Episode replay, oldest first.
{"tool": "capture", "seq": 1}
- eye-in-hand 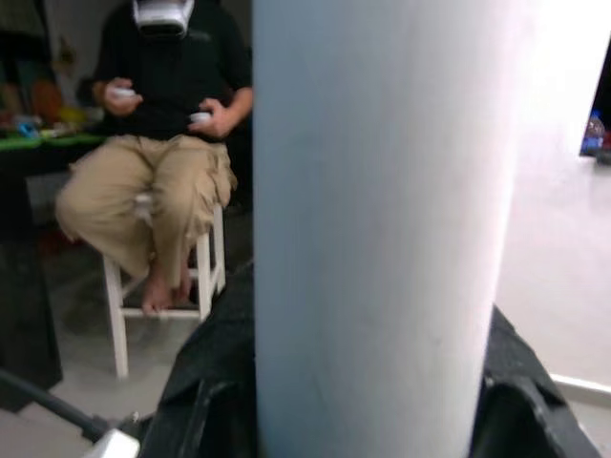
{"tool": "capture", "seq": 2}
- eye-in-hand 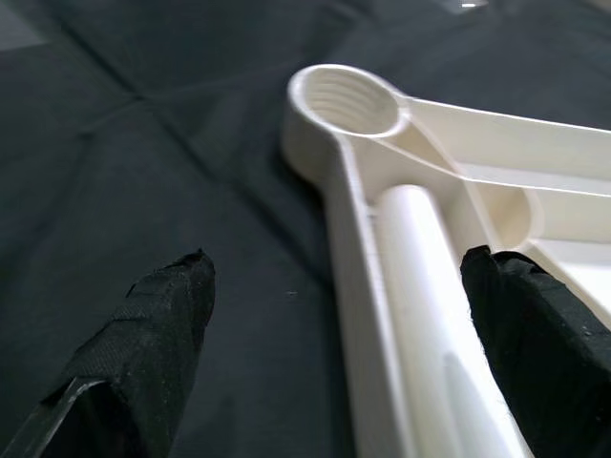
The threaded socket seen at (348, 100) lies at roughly 21 cm from the camera.
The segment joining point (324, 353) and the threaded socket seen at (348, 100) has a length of 13 cm.
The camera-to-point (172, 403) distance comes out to 7 cm.
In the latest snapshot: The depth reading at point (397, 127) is 20 cm.
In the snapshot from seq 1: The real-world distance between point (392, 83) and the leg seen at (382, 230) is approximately 2 cm.
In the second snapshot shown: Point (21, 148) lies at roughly 17 cm from the camera.
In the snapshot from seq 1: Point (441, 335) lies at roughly 6 cm from the camera.
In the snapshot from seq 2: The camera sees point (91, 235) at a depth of 15 cm.
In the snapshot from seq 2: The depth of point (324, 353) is 14 cm.
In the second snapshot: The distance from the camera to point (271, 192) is 19 cm.
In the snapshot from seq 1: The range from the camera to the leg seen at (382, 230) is 5 cm.
